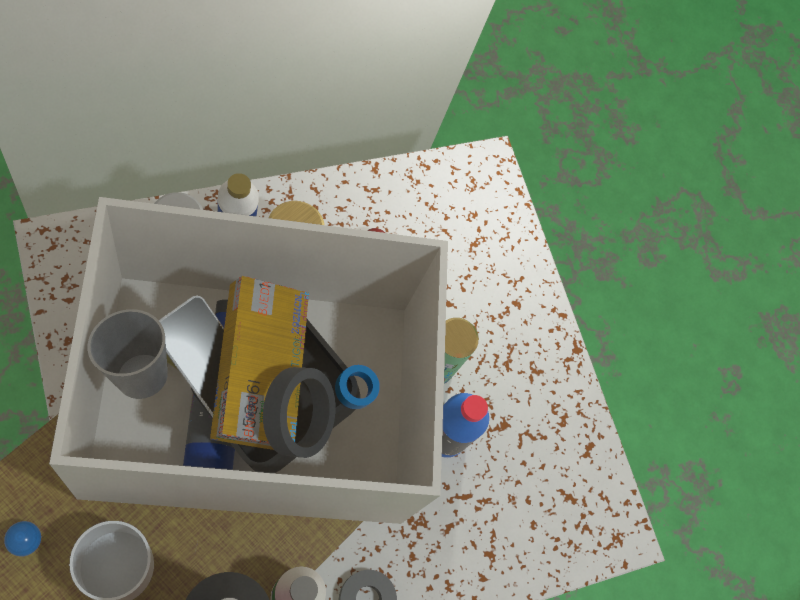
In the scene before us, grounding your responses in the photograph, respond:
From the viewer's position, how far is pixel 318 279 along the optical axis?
3.976 ft

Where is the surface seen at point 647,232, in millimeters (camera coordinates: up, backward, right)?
(183, -2542, 673)

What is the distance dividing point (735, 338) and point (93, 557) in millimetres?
1865

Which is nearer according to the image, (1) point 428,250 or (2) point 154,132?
(1) point 428,250

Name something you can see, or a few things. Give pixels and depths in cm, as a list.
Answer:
- cup [130, 352]: 107.0 cm
- box [257, 357]: 105.0 cm

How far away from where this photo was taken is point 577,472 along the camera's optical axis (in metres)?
1.268

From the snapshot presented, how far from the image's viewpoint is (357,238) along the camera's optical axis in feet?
3.581

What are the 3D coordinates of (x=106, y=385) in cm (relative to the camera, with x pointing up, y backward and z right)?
(-10.8, -118.5, -37.2)

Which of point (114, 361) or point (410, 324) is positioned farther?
point (410, 324)

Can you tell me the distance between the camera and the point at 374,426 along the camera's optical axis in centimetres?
123.3

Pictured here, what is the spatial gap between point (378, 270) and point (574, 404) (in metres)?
0.350

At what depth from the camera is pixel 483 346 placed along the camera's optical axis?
1.308 m

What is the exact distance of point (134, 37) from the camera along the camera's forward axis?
1.246 meters

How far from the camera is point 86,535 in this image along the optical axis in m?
1.055

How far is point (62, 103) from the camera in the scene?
4.384ft

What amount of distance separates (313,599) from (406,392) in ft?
0.989

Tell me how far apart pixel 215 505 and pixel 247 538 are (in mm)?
64
